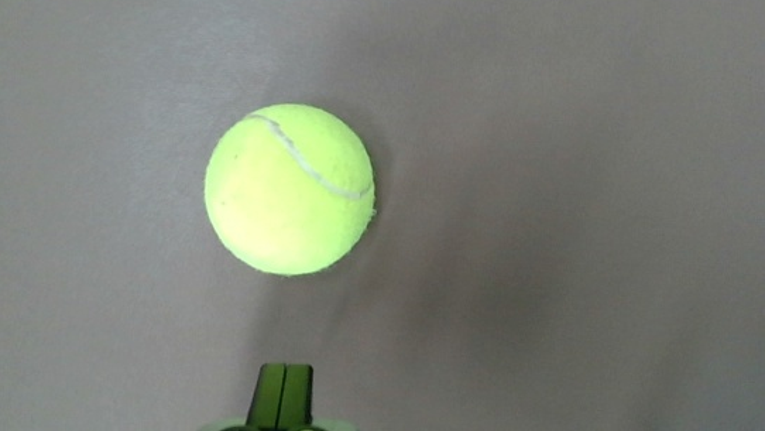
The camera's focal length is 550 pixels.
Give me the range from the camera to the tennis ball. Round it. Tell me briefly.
Estimated at 19 centimetres.
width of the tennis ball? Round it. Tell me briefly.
6 centimetres
